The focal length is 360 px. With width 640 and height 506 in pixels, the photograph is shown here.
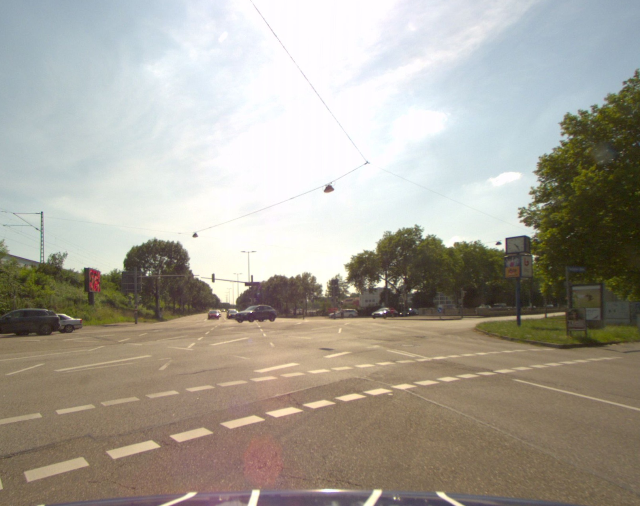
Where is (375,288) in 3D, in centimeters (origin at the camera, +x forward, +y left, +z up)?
(7210, -1003, -717)

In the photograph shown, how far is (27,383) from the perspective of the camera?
6626mm

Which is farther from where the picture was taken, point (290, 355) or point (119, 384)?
point (290, 355)

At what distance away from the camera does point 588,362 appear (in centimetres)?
1142

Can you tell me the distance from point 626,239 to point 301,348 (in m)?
27.8

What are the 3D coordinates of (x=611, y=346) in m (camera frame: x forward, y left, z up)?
(15.01, -10.49, -3.62)

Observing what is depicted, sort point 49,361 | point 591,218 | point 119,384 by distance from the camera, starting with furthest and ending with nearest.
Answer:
point 591,218
point 49,361
point 119,384

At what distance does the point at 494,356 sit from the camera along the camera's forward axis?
480 inches

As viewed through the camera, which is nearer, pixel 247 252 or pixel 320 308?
pixel 247 252

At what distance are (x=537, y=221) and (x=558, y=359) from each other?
26200mm

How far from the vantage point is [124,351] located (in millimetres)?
11861

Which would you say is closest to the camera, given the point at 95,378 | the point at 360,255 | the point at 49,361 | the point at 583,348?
the point at 95,378

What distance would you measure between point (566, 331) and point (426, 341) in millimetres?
7350

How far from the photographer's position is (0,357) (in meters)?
10.3

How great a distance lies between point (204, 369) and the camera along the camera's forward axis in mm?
8624

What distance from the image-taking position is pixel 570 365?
1080 cm

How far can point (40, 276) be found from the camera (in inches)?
1317

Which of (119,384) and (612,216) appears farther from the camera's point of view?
(612,216)

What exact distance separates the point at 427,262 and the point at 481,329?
156 feet

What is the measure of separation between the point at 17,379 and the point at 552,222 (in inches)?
1419

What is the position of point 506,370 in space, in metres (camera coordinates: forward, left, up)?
(9.75, -4.61, -3.04)

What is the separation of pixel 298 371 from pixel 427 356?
4.86 m

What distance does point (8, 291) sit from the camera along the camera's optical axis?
28.2 meters
